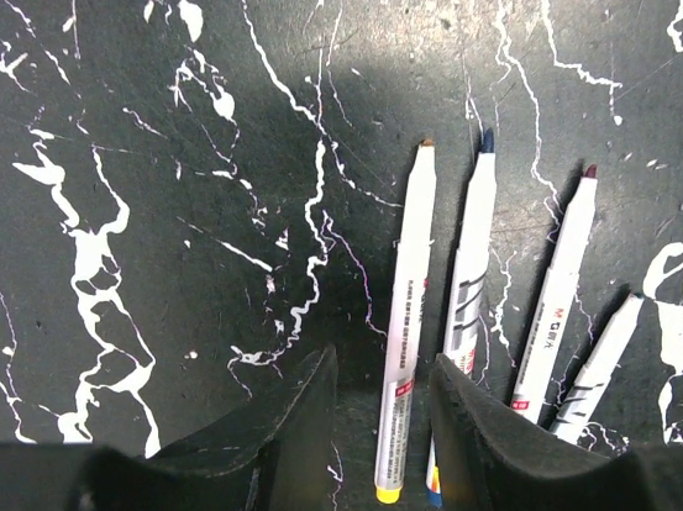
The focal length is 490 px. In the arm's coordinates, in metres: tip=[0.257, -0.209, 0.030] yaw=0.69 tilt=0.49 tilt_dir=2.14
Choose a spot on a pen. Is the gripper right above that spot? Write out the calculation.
Pen: pixel (410, 282)
Going straight down, the gripper lands at: (378, 337)
Error right in the picture ≈ 0.011 m
Error up in the picture ≈ 0.021 m
Picture right, in the arm's axes = (cos(yaw), sin(yaw)) = (cos(0.69), sin(0.69)) = (0.771, 0.637)
Picture up, in the arm's axes = (-sin(yaw), cos(yaw)) = (-0.637, 0.771)
Move = error right × picture right + error up × picture up = 0.011 × (0.771, 0.637) + 0.021 × (-0.637, 0.771) = (-0.005, 0.023) m
New position = tip + move = (0.257, -0.209) + (-0.005, 0.023) = (0.252, -0.186) m
Length of the move = √((-0.005)² + 0.023²) = 0.024 m
Lined up (within 0.02 m)? 0.024 ≥ 0.02, so no
